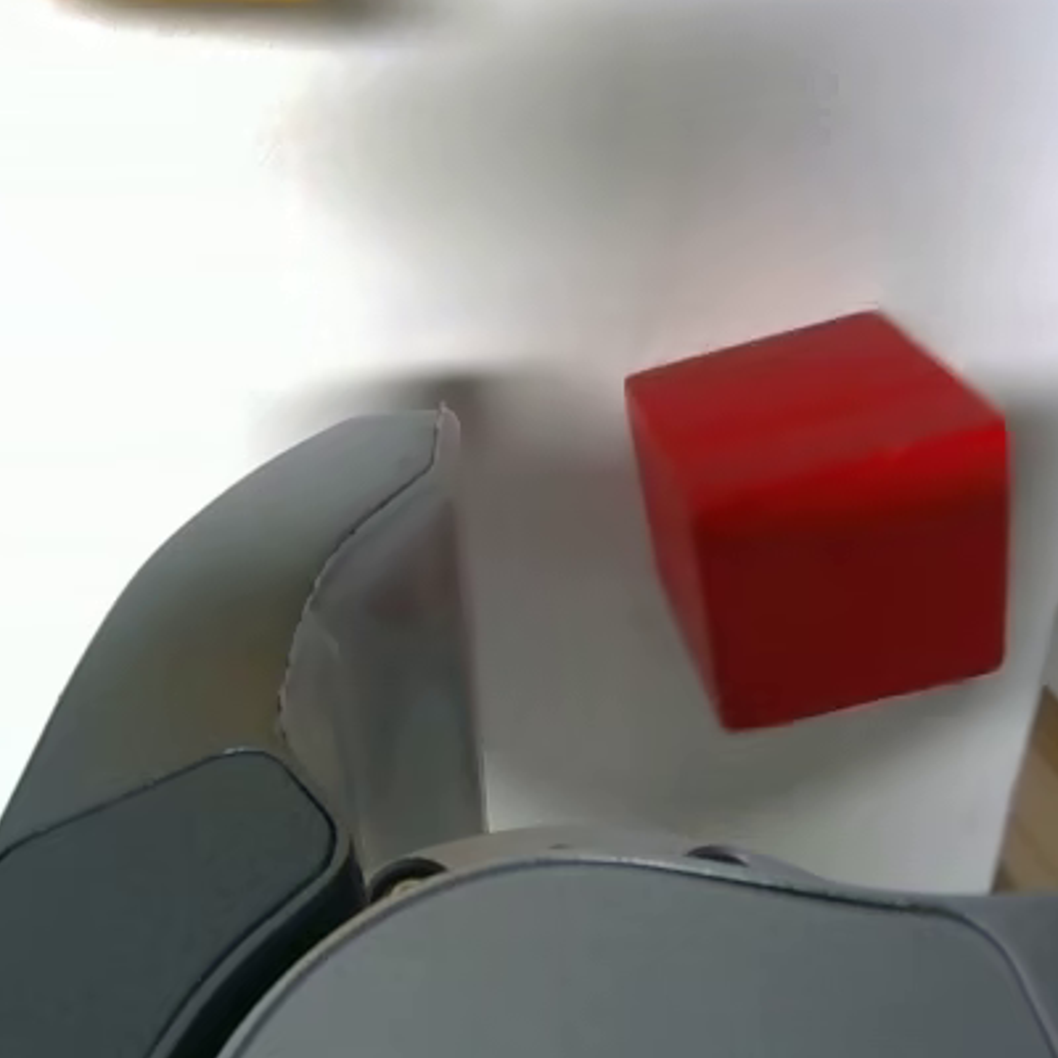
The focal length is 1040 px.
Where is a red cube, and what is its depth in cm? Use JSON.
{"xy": [821, 469], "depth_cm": 12.8}
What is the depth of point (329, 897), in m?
0.07
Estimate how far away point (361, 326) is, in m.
0.15
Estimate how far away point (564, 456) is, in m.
0.17
